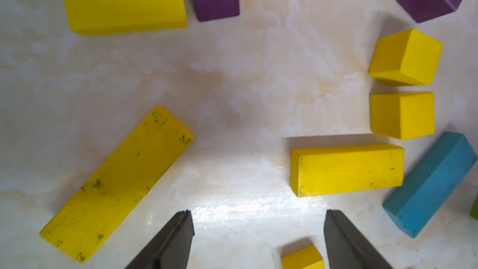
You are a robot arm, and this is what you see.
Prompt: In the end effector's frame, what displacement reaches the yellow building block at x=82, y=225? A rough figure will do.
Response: 10 cm to the left / 2 cm down / 1 cm forward.

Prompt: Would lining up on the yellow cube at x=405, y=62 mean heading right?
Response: Yep.

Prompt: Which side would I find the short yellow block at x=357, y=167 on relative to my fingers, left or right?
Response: Right.

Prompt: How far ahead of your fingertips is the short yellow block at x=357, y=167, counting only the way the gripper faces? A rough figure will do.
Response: ~6 cm.

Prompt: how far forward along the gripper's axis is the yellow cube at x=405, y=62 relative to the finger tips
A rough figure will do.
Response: ~8 cm.

